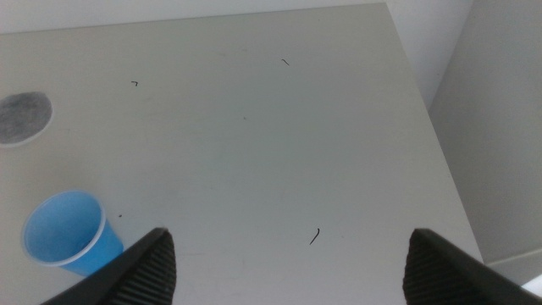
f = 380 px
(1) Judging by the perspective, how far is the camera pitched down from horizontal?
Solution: 56 deg
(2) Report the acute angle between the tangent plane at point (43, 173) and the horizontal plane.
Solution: 0 deg
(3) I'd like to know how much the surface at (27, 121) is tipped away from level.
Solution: 2 deg
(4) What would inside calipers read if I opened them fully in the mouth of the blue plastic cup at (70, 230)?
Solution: 2.5 in
